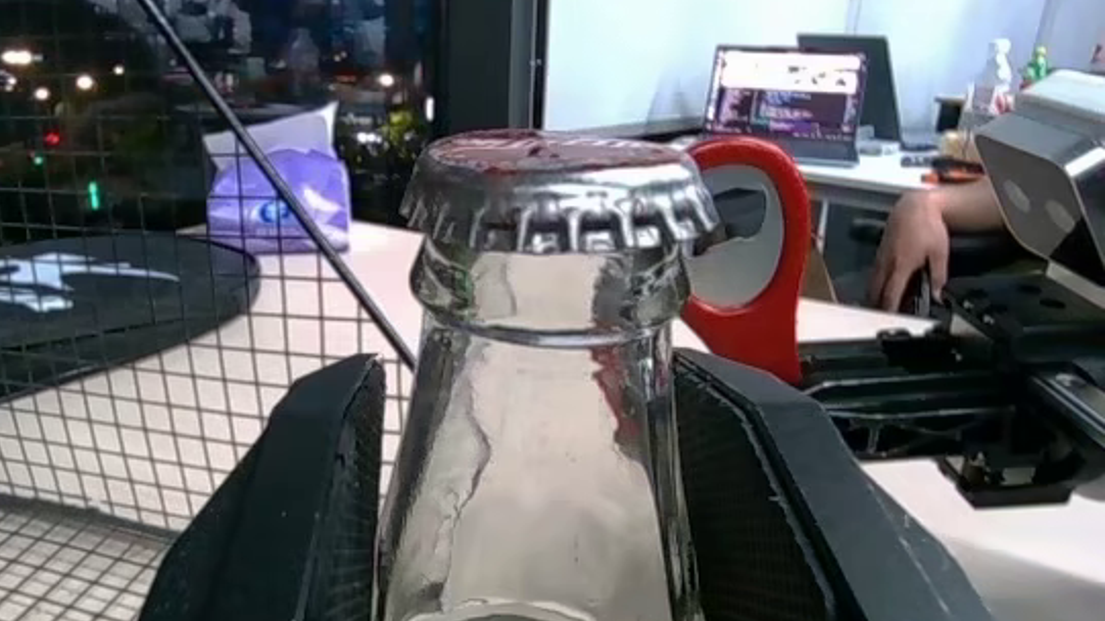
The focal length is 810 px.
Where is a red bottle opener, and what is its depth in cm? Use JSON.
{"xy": [752, 331], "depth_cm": 20.5}
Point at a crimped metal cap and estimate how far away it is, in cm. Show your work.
Pixel: (499, 188)
Edge pixels: (407, 192), (705, 192)
Apparent size = 705 - 407 = 298 px
True size: about 3.1 cm
Distance from the camera = focal length * true size / apparent size = 810 * 3.1 / 298 = 8.4 cm
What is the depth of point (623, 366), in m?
0.083
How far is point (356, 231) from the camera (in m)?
0.747
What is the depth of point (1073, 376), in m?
0.190
